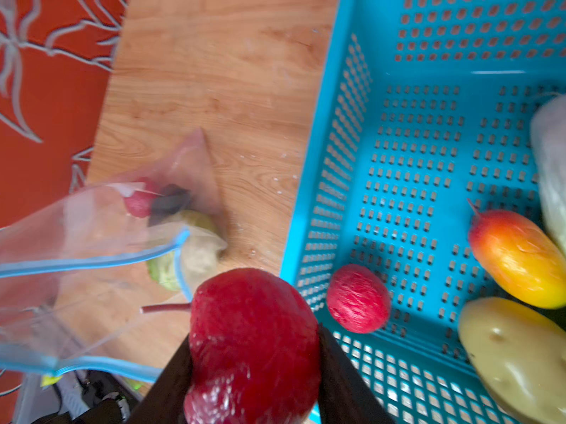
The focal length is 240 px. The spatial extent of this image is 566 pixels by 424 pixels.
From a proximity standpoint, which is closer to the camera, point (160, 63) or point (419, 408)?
point (419, 408)

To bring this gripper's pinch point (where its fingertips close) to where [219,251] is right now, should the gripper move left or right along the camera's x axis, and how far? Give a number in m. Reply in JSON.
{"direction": "left", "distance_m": 0.083}

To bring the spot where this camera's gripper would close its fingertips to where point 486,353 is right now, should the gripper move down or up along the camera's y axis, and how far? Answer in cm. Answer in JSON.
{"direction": "down", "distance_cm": 5.7}

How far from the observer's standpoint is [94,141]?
511mm

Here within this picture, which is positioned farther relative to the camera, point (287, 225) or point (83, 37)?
point (83, 37)

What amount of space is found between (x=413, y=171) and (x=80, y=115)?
638mm

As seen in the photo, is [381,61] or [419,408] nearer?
[419,408]

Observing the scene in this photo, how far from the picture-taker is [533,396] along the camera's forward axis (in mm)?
196

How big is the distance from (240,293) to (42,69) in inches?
24.00

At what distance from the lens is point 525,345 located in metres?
0.202

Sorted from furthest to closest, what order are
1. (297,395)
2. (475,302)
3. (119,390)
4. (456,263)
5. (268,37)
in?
(119,390)
(268,37)
(456,263)
(475,302)
(297,395)

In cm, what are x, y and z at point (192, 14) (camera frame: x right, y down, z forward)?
(-16.0, -32.7, 39.5)

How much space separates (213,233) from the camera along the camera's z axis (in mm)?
335

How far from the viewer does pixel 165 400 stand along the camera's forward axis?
0.063 meters

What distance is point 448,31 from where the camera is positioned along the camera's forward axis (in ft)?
0.765

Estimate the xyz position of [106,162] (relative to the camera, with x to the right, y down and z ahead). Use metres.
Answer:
(-0.363, -0.096, 0.449)

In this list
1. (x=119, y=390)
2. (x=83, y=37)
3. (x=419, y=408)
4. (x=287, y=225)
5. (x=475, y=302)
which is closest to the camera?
(x=419, y=408)

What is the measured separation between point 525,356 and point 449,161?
0.535 ft

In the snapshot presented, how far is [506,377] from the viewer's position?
0.203 metres

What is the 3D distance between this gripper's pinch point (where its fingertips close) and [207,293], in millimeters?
27

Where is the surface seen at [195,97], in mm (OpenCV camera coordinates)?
(-150, -181, 383)

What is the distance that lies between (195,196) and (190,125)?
114mm

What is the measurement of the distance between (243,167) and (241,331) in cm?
29.1

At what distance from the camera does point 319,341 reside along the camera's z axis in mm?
90

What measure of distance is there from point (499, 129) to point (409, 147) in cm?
7.6

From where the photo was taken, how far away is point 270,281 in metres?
0.093

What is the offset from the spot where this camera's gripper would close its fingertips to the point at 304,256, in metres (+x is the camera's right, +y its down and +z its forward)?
(0.029, -0.011, 0.121)
